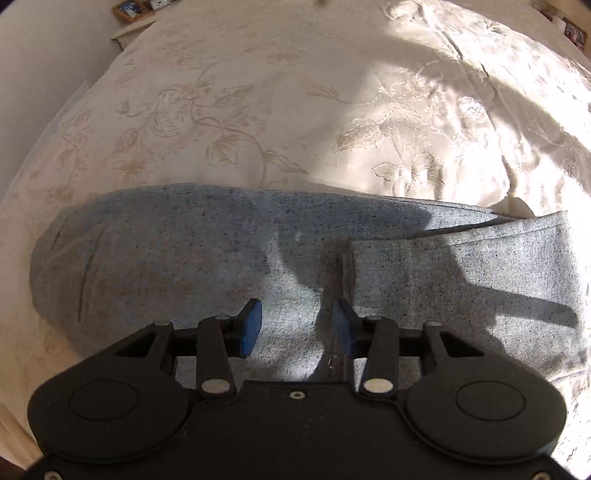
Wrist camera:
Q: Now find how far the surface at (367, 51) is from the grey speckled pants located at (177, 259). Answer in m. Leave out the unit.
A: 0.429
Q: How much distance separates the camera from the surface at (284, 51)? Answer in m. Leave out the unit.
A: 0.389
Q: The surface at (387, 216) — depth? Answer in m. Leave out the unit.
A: 0.234
